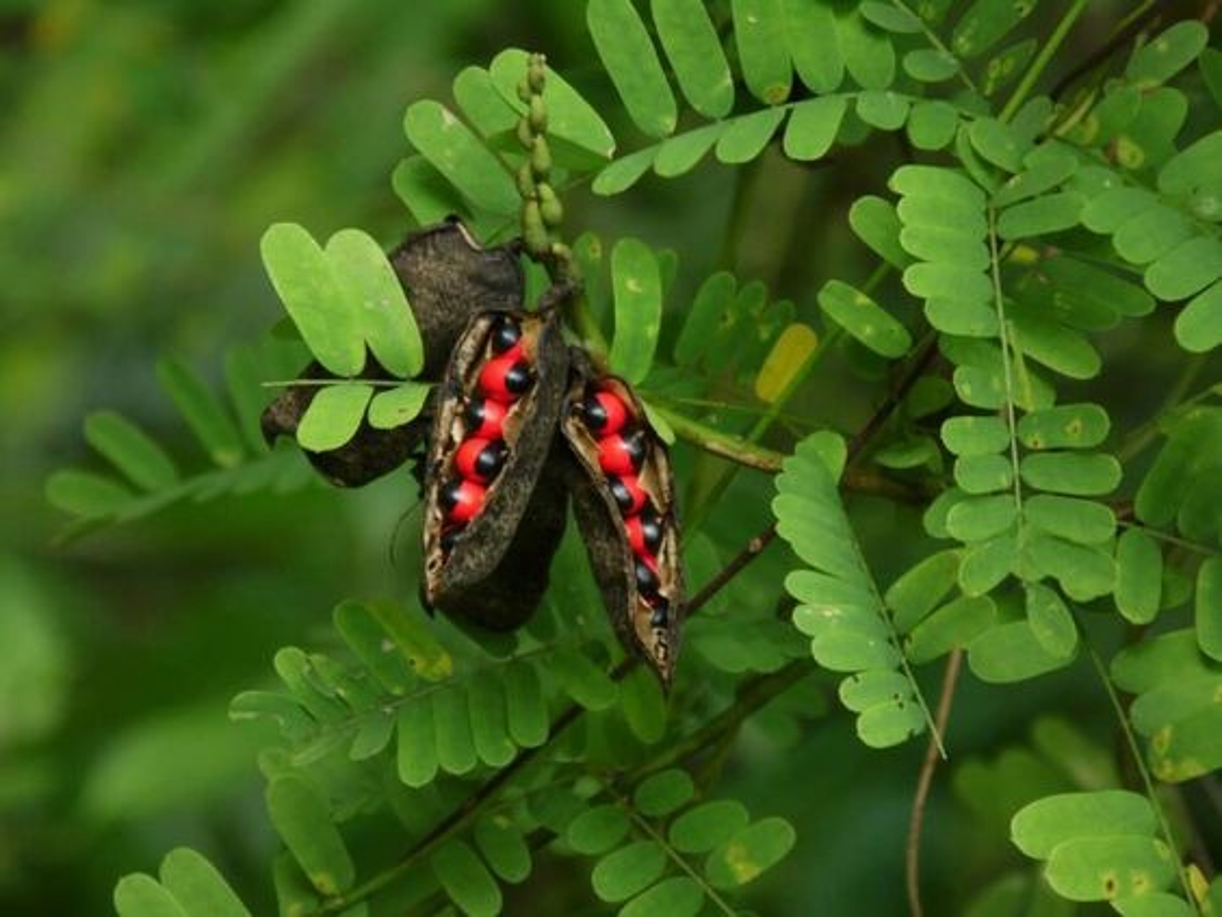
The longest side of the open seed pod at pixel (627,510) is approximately 3 cm.
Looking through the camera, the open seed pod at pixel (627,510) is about 35 cm away.
